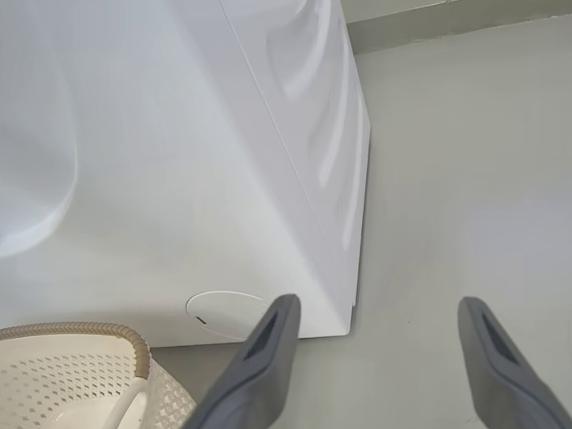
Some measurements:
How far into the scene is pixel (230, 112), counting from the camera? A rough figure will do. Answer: 245 millimetres.
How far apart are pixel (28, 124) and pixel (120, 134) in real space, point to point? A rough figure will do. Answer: 78 millimetres.
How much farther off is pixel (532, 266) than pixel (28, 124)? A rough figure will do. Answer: 111 millimetres.
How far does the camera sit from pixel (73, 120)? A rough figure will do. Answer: 266 millimetres.
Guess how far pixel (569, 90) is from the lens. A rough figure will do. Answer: 598 millimetres.
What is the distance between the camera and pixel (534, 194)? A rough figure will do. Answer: 480 millimetres.
